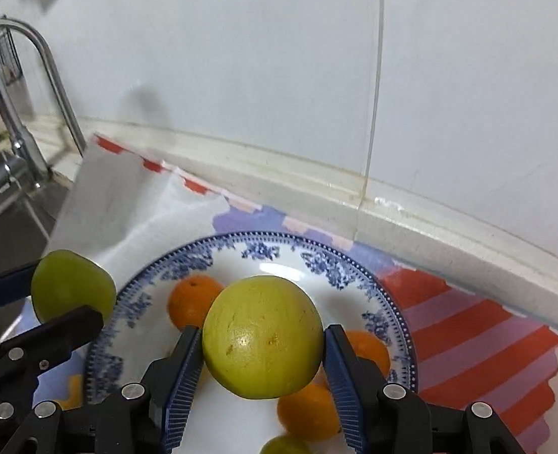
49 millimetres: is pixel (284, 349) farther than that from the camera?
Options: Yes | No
Yes
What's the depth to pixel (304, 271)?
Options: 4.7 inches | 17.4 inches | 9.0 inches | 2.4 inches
9.0 inches
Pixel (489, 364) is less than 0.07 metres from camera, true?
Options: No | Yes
No
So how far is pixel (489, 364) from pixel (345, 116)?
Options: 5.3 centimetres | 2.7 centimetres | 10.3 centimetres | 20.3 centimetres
20.3 centimetres
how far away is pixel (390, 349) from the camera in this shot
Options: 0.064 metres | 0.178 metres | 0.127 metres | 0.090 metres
0.178 metres
